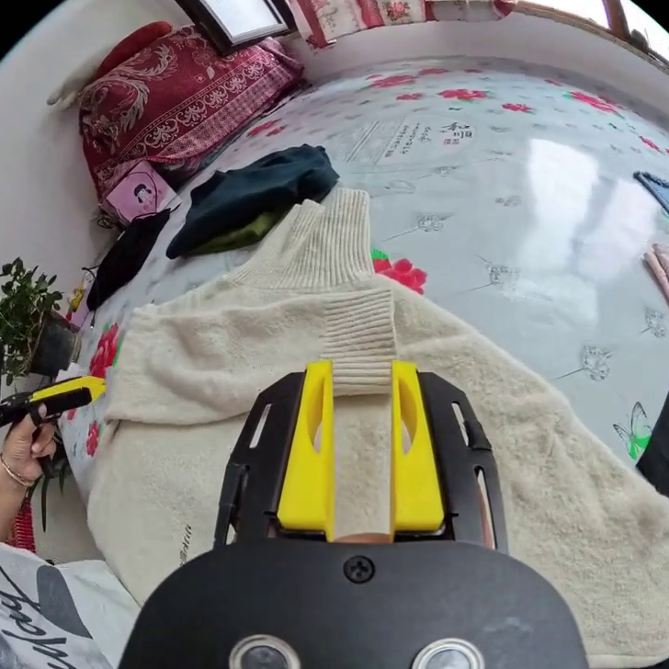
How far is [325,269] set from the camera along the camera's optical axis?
0.280 m

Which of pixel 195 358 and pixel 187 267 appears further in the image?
pixel 187 267

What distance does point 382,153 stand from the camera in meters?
0.410

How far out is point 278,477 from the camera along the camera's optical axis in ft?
0.215

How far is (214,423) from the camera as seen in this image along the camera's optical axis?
248mm

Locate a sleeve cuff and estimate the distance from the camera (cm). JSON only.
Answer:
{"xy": [357, 338], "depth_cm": 21.3}

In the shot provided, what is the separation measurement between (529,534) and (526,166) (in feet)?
1.508

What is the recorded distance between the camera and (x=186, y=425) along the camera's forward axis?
26.2 cm

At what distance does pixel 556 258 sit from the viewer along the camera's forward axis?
20.5cm

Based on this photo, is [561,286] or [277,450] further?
[561,286]

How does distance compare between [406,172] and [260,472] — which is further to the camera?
[406,172]

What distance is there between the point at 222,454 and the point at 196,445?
0.148ft

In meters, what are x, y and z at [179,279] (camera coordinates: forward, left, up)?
(0.449, 0.297, 0.112)

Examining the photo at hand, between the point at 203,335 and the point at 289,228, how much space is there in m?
0.188

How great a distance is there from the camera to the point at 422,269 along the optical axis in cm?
25.6

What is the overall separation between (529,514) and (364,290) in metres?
0.229

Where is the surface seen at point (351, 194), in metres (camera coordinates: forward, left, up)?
(0.341, -0.021, 0.199)

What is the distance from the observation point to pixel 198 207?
0.478m
